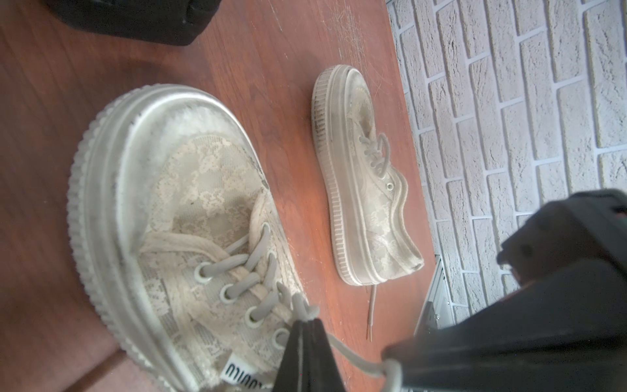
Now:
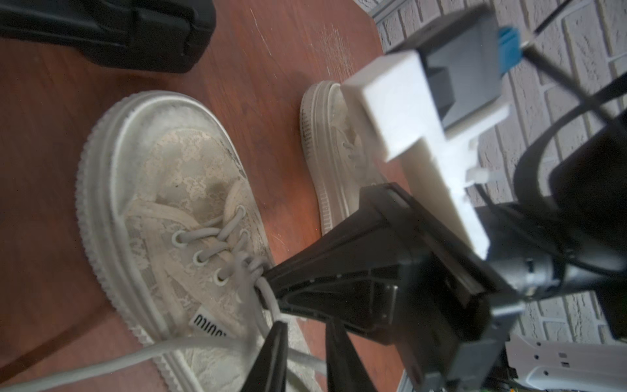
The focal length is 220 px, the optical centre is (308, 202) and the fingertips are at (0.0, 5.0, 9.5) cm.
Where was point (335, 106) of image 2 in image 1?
[352, 95]
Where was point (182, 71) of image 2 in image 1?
[182, 43]
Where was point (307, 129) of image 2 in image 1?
[320, 119]
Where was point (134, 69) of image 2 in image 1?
[121, 36]
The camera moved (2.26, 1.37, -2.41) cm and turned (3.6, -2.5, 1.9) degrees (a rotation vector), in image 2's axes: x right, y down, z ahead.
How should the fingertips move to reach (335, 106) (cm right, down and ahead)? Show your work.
Same point in image 1: (352, 95)
Lens distortion: small
With the camera's turn undone = (352, 95) rotated by (-3.6, 2.5, -1.9) degrees = (357, 109)
Shift in x = 357 - 335 = 22 px
Pixels from centre = 357 - 308 = 49 px
Depth = (focal length · move right - pixels from centre · move ahead) / shift = (220 · 2.26 - 49 · (-2.41)) / 22 = (497.2 - (-118.09)) / 22 = 615.29 / 22 = 28.0 cm
Right of the camera ≈ 3.4 cm
Down from the camera ≈ -11.4 cm
Offset = (right, down, depth) - fingertips = (3.4, -11.4, 28.0) - (0.0, 5.0, 9.5) = (3.4, -16.4, 18.5) cm
Between the fingers? no
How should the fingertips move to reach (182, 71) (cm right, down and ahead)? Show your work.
Same point in image 1: (182, 43)
Lens distortion: small
With the camera's turn undone = (182, 43) rotated by (-3.6, 2.5, -1.9) degrees = (195, 70)
Shift in x = 195 - 182 = 13 px
Pixels from centre = 195 - 308 = -113 px
Depth = (focal length · move right - pixels from centre · move ahead) / shift = (220 · 2.26 - (-113) · (-2.41)) / 13 = (497.2 - 272.33) / 13 = 224.87 / 13 = 17.3 cm
Right of the camera ≈ -10.0 cm
Down from the camera ≈ -9.7 cm
Offset = (right, down, depth) - fingertips = (-10.0, -9.7, 17.3) - (0.0, 5.0, 9.5) = (-10.0, -14.7, 7.8) cm
Between the fingers? no
